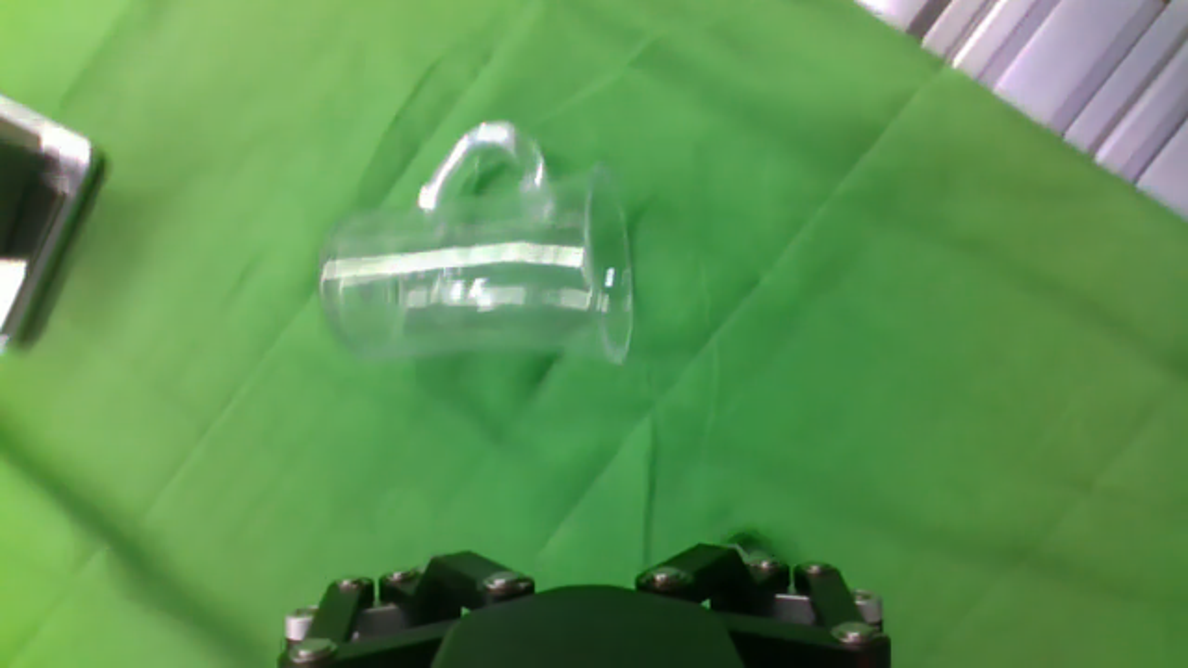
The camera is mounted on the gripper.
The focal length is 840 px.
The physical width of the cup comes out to fifteen centimetres.
